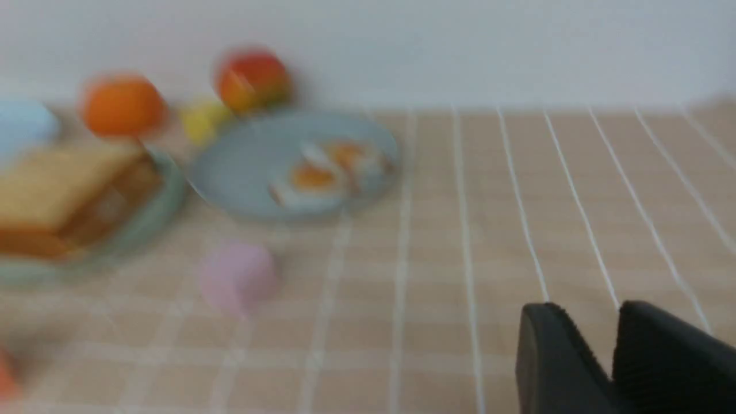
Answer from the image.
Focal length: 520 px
Q: How broad is the pink cube, in centimeters?
A: 5.5 centimetres
Q: If I'm looking through this camera, how far away is the pink cube, in centimeters?
A: 35.3 centimetres
